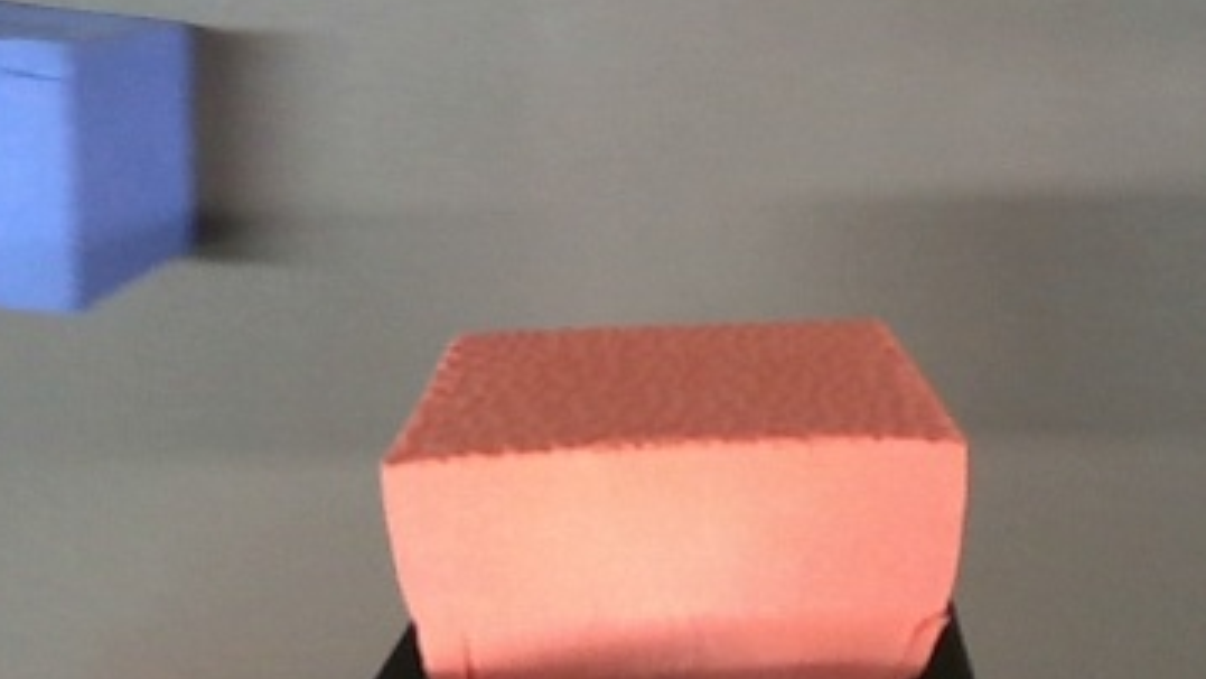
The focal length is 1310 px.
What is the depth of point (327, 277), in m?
0.337
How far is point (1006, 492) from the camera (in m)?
0.350
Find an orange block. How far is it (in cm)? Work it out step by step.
Pixel: (680, 536)
Edges: (428, 665), (922, 665)
Size in pixels = 922 − 428 = 494 px
Physical size ≈ 5.1 cm
Depth = focal length × physical size ÷ size in pixels = 1310 × 5.1 ÷ 494 = 13.5 cm
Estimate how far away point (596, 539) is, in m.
0.131
